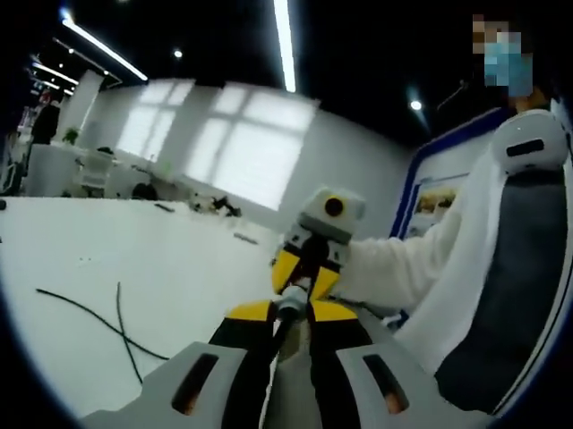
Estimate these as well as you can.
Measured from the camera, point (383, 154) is 2.39m away.
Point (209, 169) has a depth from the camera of 2.55m.
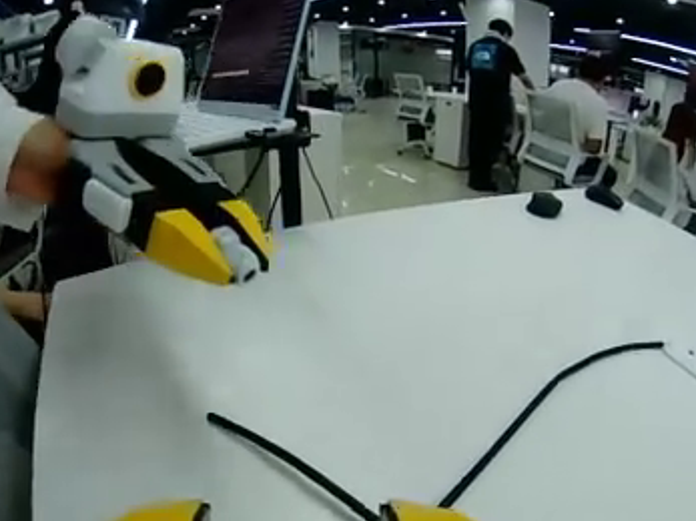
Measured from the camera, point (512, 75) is 3.23m away.
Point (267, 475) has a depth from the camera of 0.23m.
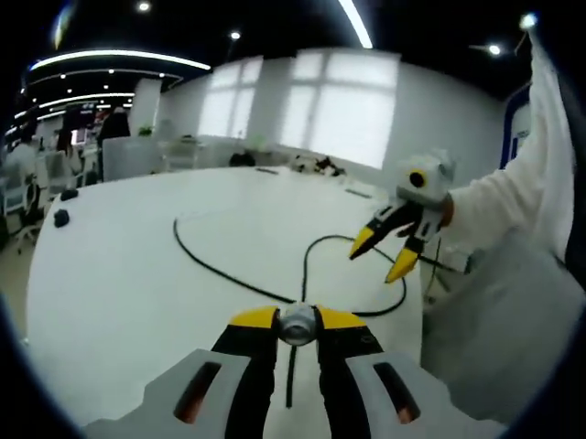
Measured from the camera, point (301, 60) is 2.22m away.
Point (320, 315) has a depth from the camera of 0.10m.
